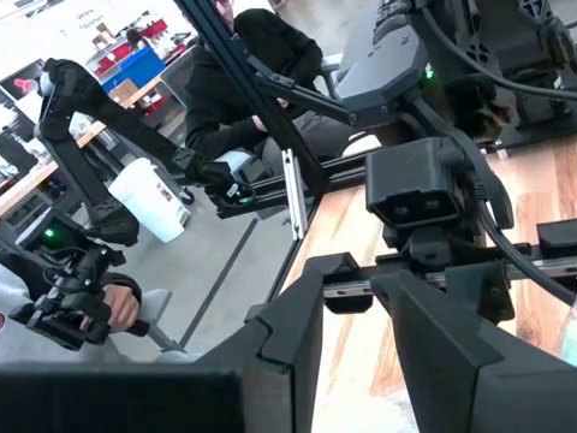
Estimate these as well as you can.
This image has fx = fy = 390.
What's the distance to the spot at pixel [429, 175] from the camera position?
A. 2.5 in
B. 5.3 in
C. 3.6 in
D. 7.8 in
D.
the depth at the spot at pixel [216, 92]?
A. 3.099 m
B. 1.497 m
B.
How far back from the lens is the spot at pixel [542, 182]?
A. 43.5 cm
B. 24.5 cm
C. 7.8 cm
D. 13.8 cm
A.
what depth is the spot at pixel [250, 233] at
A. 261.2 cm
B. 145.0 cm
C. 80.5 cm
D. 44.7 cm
A.
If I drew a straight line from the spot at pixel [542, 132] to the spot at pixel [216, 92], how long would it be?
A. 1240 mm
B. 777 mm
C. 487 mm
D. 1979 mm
A.
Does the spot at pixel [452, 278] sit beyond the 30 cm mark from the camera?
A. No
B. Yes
A.
